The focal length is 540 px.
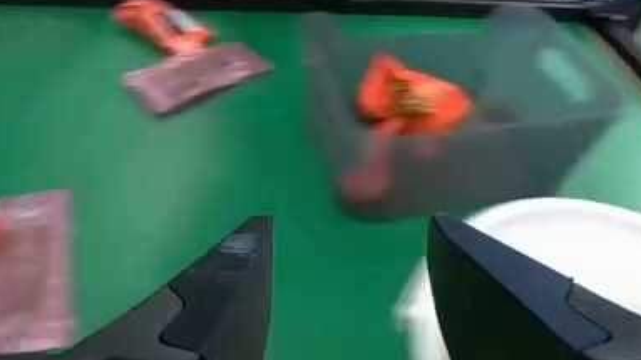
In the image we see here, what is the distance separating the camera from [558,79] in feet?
1.400

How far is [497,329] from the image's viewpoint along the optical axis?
8.0 centimetres

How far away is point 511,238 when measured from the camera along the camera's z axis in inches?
9.13

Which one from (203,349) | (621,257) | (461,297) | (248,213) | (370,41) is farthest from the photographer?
(370,41)

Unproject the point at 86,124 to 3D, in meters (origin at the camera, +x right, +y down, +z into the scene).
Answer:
(-0.173, -0.041, 0.397)

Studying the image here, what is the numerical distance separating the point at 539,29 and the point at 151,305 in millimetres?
432

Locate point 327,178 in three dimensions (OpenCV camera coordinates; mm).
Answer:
(4, -2, 387)

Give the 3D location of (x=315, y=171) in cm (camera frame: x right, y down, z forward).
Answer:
(-0.4, -0.7, 39.0)

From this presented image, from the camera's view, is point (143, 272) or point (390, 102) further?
point (390, 102)

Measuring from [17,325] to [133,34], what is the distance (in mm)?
291

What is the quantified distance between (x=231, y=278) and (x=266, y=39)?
45.4 cm

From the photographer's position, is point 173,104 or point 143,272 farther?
point 173,104

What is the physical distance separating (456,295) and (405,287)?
0.802 ft

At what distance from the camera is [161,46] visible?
472 millimetres

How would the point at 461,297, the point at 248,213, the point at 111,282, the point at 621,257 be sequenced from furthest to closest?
the point at 248,213 > the point at 111,282 > the point at 621,257 > the point at 461,297

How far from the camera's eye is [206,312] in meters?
0.068

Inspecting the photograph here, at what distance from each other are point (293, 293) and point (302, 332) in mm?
24

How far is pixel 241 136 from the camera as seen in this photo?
40.8 cm

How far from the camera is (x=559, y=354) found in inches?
2.55

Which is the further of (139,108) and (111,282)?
(139,108)

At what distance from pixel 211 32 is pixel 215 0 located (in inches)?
1.86

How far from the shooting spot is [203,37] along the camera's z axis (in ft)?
1.570

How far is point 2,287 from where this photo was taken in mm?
296
